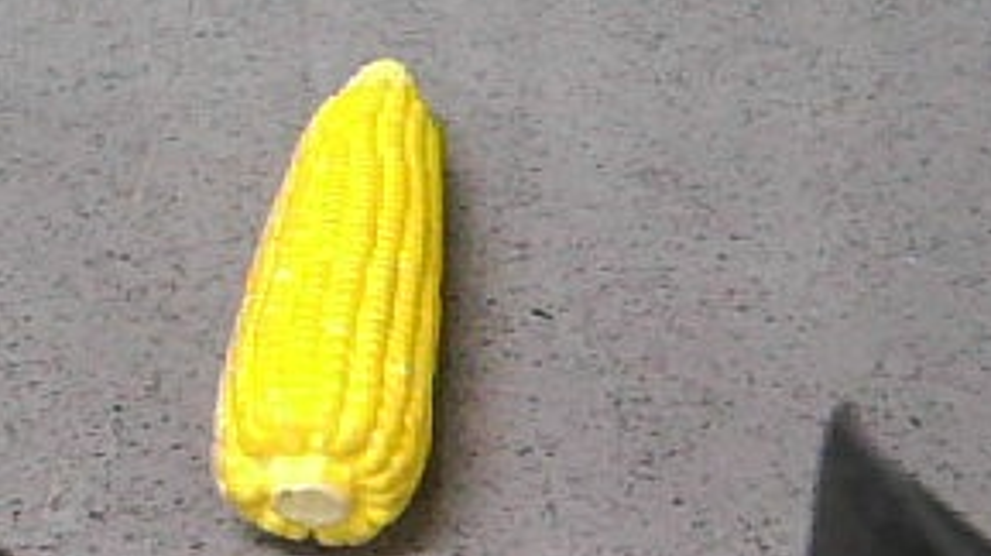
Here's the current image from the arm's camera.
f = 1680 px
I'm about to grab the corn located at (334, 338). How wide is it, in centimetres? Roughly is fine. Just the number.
5
